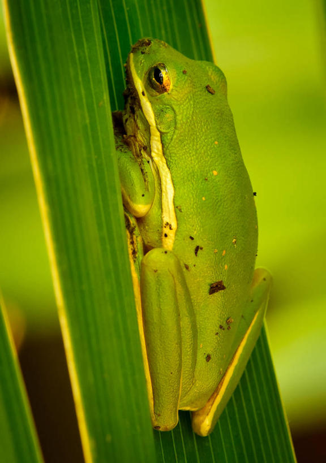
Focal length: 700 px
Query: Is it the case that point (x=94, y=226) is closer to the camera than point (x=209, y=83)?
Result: Yes.
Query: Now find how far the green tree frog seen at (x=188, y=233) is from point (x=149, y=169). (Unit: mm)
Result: About 9 mm.
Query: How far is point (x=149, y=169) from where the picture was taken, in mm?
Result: About 83 mm.
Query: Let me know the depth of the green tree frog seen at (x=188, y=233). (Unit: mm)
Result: About 81 mm.
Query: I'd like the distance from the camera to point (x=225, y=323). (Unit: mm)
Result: About 83 mm.
